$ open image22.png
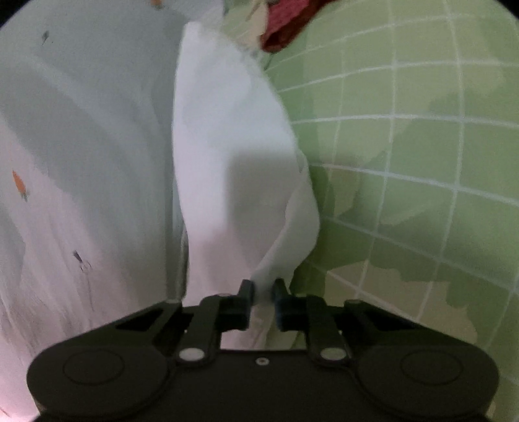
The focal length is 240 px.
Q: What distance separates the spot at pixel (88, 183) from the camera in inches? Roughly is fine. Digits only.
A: 15
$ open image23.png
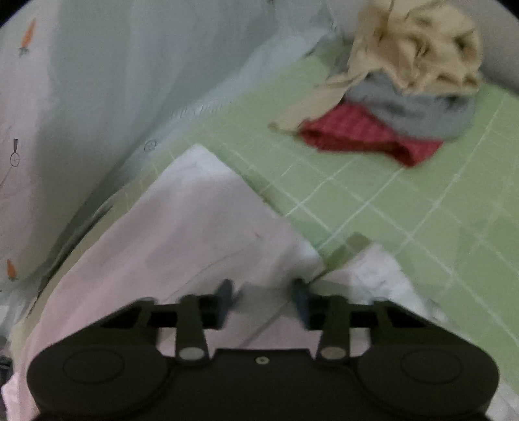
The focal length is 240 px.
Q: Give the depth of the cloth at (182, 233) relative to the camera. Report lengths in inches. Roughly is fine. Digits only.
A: 10
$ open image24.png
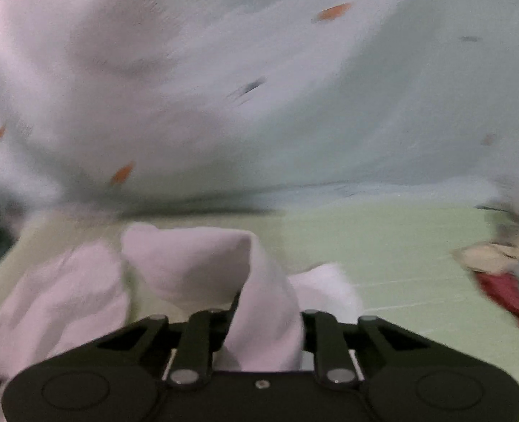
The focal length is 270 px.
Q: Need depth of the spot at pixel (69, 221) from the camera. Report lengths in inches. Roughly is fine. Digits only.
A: 21
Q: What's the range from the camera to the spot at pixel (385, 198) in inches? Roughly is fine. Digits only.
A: 20
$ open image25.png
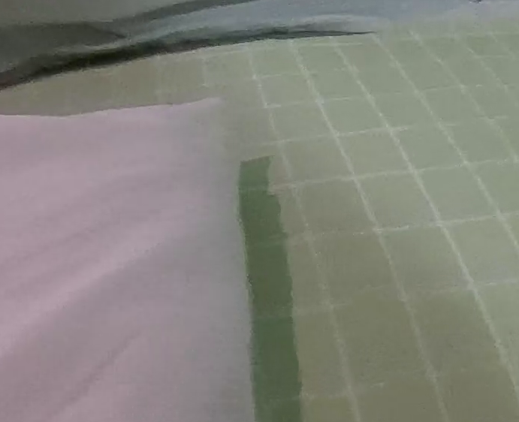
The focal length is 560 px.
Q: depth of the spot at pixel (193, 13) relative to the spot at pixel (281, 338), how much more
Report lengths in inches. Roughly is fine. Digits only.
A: 9
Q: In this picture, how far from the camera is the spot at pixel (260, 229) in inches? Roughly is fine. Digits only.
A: 12
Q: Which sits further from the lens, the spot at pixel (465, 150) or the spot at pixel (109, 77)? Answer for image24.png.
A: spot at pixel (465, 150)
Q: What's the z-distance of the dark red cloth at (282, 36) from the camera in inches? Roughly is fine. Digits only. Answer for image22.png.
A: 8
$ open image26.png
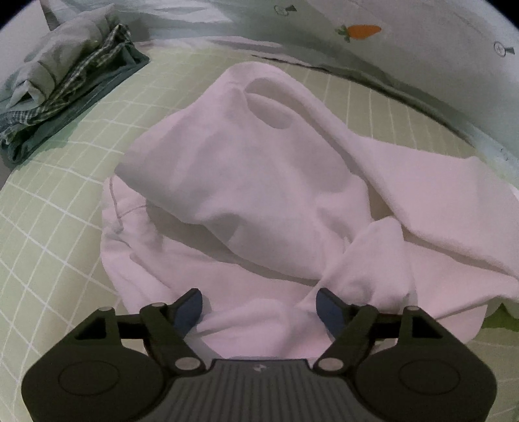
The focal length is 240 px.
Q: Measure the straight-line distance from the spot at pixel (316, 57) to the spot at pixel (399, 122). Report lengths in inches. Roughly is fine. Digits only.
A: 7
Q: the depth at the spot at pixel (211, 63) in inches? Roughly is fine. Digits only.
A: 13
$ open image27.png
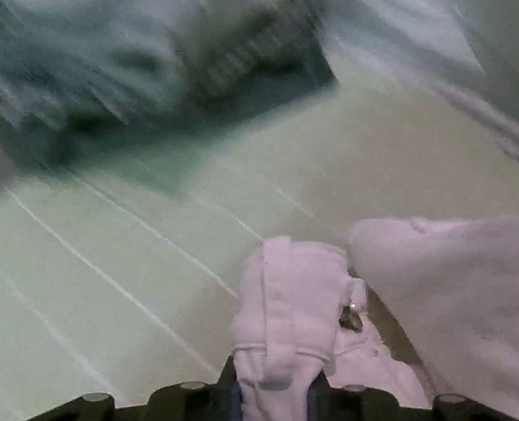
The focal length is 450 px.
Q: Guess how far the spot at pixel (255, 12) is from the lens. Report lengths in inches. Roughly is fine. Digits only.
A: 12
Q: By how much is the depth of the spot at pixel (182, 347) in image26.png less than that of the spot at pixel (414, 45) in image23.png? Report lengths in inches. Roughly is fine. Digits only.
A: 4
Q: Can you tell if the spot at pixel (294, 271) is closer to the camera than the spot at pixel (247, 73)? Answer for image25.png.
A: yes
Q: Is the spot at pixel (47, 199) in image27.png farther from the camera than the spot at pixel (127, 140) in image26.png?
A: yes
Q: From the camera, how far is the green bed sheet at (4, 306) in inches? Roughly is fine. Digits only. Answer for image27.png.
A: 9
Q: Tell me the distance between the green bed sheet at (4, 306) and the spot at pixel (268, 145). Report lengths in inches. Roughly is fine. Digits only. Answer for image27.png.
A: 9
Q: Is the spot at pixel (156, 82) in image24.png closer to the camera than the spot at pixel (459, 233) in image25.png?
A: no
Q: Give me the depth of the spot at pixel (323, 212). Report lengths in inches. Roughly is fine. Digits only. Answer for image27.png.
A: 12
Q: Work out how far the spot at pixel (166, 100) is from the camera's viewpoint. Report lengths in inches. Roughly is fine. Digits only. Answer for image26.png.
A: 11
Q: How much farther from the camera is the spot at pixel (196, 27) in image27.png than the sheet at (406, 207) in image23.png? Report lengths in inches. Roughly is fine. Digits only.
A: 3
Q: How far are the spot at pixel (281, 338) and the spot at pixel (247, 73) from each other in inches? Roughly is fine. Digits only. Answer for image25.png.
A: 10
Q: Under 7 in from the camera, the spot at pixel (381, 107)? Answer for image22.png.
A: yes
